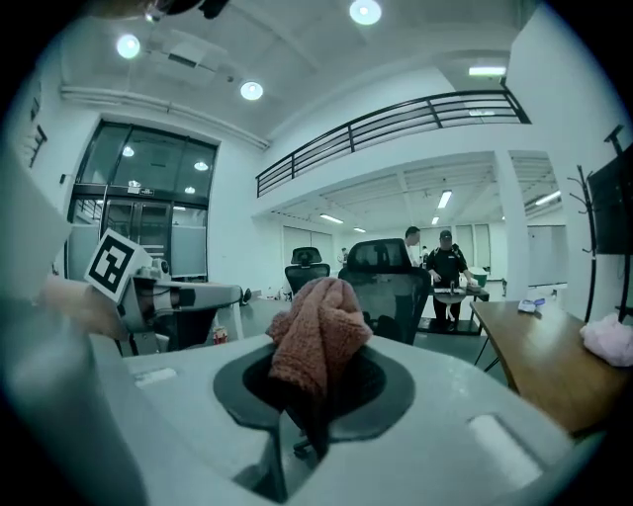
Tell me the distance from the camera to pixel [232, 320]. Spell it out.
Two hundred twenty-seven centimetres.

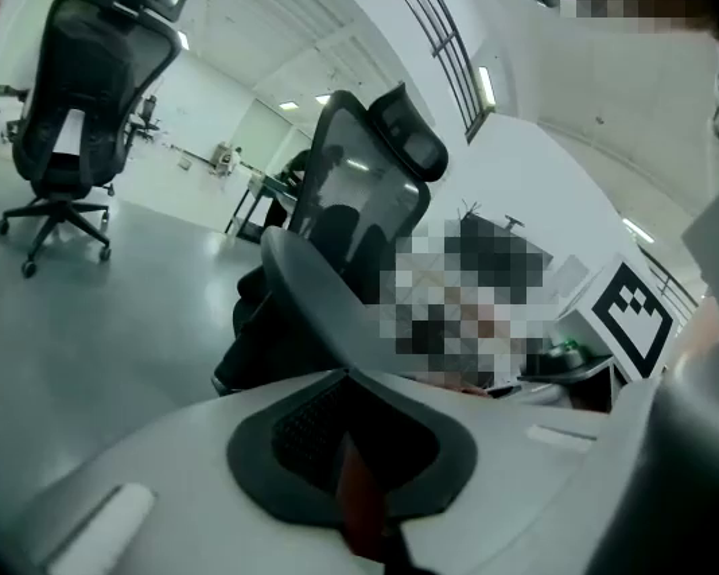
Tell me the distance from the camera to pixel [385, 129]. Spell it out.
Forty-six centimetres.

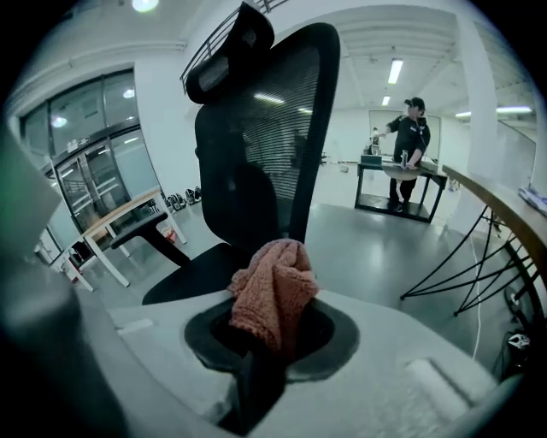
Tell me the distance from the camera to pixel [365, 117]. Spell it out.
Three hundred eighty-five centimetres.

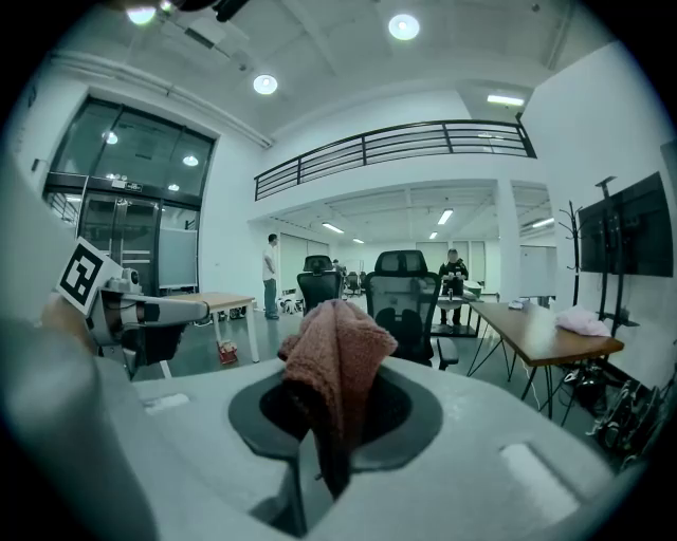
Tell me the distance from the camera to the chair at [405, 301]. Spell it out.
Ninety-eight centimetres.

